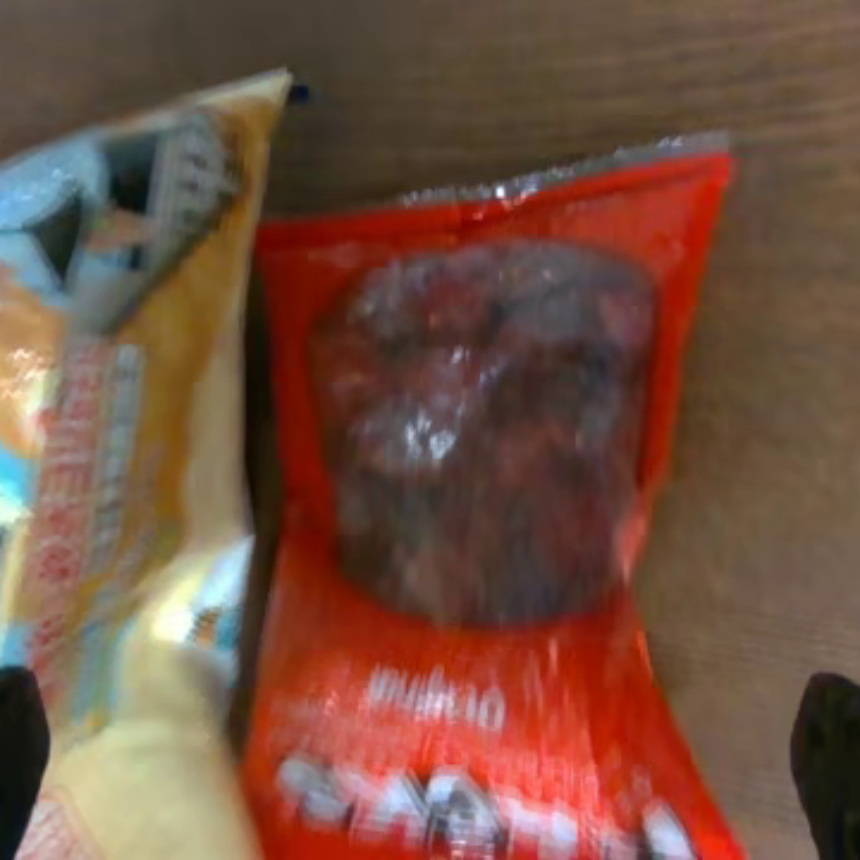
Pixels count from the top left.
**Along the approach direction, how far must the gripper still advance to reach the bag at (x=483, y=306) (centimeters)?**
Approximately 8.5 centimetres.

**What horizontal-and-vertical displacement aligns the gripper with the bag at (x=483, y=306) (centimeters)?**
Right 1.4 centimetres and up 2.7 centimetres.

